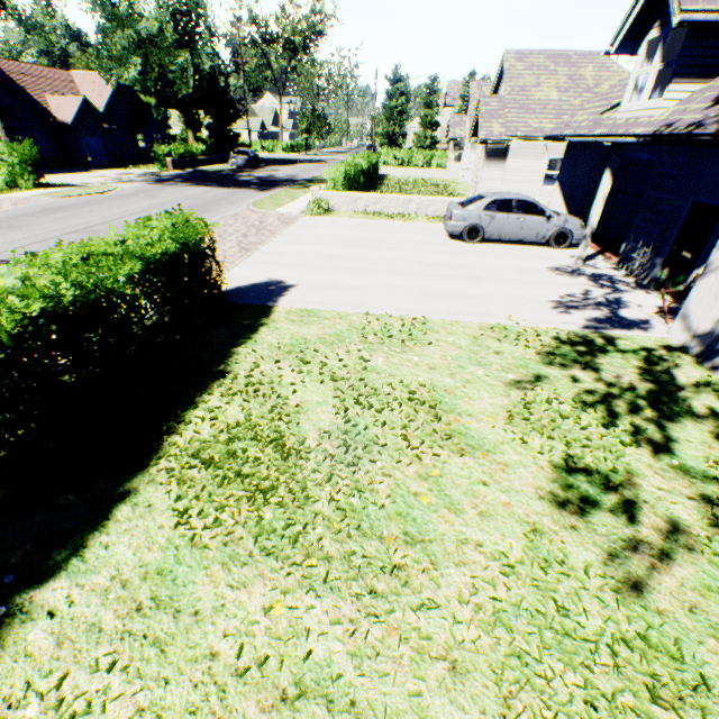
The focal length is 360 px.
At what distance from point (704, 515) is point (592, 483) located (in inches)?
41.2

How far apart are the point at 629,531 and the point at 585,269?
953cm

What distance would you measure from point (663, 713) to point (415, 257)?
10512mm

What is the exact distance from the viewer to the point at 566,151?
13.9 metres

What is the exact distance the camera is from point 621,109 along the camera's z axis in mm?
9875

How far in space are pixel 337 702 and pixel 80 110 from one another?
44409 mm

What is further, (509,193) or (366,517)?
(509,193)

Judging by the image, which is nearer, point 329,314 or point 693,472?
point 693,472

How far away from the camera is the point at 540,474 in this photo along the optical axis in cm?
413

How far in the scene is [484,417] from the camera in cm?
495

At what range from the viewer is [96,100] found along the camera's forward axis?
116ft

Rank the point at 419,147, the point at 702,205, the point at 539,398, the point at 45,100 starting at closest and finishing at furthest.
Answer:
the point at 539,398 < the point at 702,205 < the point at 45,100 < the point at 419,147

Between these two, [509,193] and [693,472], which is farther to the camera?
[509,193]

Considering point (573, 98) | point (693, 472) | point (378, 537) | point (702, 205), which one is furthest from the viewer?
point (573, 98)

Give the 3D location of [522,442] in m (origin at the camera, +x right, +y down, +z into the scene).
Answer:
(2.05, 1.04, 4.51)

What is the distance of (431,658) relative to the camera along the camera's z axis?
2639 mm

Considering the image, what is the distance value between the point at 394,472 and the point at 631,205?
14.5 metres

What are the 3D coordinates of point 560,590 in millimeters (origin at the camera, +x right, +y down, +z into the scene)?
(1713, 1972, 3070)

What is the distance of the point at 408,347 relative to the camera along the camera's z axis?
21.4ft

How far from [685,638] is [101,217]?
774 inches

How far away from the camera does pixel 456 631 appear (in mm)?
2789

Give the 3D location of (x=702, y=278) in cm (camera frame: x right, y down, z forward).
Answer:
(619, -147, 649)

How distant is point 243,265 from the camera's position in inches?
399
